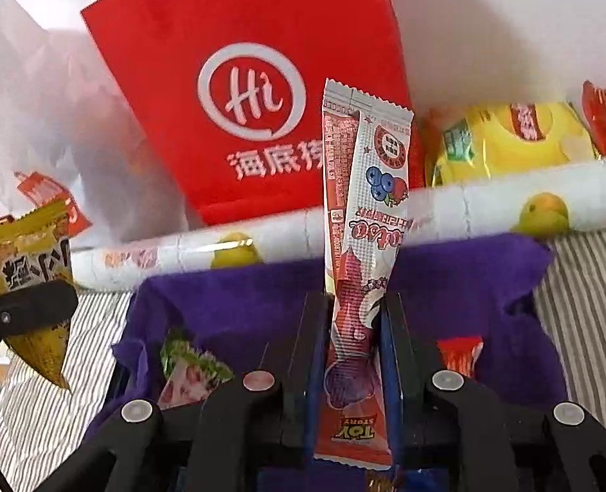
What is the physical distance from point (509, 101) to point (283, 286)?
0.308 meters

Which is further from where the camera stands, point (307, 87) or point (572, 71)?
point (572, 71)

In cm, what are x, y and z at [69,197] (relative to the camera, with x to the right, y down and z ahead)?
(-24.3, -4.3, 35.7)

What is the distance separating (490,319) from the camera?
0.801 ft

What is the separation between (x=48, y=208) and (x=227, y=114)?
16.7 centimetres

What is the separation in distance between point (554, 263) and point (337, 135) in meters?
0.254

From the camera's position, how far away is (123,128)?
1.185ft

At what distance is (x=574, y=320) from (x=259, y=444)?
263 mm

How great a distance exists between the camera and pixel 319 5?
0.219 metres

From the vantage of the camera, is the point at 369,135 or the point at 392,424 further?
the point at 369,135

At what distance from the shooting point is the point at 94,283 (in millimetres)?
397

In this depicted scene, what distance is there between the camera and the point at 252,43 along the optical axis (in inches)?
9.63

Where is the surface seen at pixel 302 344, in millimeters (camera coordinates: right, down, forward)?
(-1, 25, 97)

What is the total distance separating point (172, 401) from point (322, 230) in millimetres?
169

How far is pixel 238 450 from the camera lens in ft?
0.213

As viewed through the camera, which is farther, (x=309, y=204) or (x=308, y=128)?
(x=309, y=204)

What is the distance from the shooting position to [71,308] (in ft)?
0.527

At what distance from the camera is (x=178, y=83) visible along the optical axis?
0.278 metres

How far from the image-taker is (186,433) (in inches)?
2.91

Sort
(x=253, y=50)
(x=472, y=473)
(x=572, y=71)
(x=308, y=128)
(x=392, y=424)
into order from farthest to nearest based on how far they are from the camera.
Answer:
(x=572, y=71), (x=308, y=128), (x=253, y=50), (x=392, y=424), (x=472, y=473)

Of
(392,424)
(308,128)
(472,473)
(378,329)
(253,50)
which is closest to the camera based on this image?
(472,473)

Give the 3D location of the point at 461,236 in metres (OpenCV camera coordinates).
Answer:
(0.116, -0.006, 0.276)

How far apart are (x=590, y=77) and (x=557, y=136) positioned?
0.397ft
